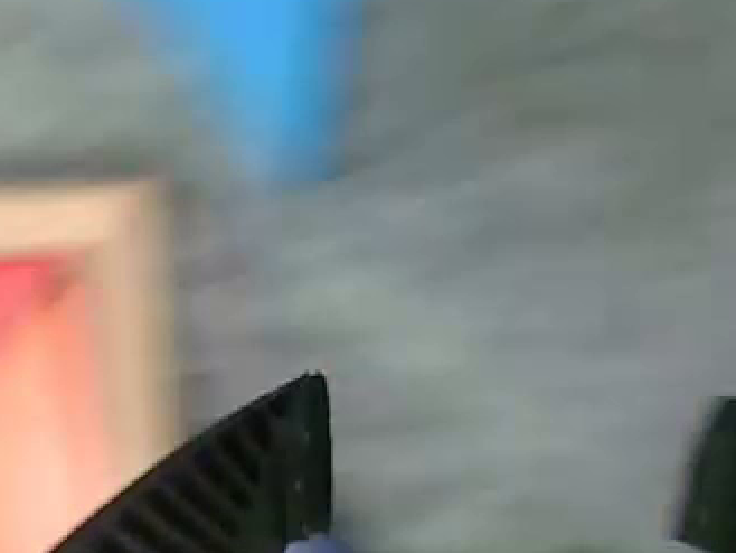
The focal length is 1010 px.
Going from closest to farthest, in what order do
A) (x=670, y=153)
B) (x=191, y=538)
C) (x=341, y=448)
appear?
(x=191, y=538), (x=670, y=153), (x=341, y=448)

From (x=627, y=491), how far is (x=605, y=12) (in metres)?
0.080

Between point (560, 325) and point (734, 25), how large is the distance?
0.176 feet

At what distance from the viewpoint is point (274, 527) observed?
0.110 m

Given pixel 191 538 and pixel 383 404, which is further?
pixel 383 404

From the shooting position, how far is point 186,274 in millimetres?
172

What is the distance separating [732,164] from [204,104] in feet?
0.274

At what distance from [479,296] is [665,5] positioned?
0.176 ft

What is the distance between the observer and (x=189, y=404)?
0.177m

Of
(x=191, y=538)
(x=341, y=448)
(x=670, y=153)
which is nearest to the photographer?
(x=191, y=538)

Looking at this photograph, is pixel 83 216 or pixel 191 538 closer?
pixel 191 538

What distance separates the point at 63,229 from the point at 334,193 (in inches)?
1.71

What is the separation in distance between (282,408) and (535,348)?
0.063 metres

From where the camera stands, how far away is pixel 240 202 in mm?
167

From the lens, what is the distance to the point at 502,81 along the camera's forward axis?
15.7 cm

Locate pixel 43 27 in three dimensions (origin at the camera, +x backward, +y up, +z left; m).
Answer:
(-0.163, 0.040, 0.052)

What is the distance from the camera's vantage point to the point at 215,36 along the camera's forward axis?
0.155 metres

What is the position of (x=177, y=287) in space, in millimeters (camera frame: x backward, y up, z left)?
(-173, -2, 32)

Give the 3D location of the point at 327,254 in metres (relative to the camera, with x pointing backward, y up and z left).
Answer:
(-0.168, 0.004, 0.007)

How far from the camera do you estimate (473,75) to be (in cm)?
15.7

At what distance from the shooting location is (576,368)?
0.169 m

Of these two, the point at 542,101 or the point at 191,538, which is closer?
the point at 191,538

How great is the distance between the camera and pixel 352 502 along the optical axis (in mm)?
182
